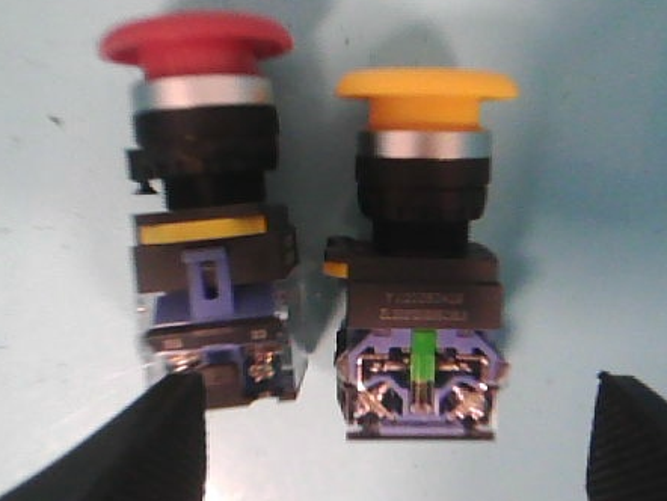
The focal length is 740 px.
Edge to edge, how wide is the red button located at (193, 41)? 0.012 meters
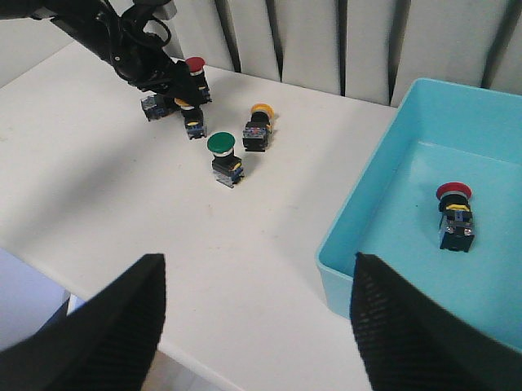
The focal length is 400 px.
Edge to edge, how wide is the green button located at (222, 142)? 0.037 meters
